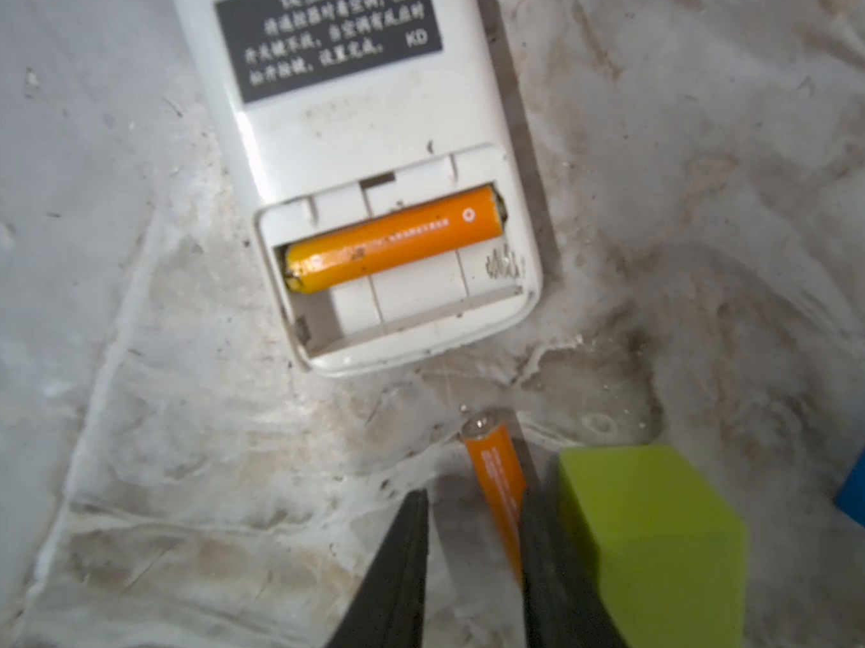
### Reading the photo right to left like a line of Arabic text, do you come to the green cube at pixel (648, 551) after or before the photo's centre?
before

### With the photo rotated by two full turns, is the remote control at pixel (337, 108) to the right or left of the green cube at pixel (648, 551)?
left

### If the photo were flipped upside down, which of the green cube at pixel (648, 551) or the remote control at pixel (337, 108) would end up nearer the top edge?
the green cube

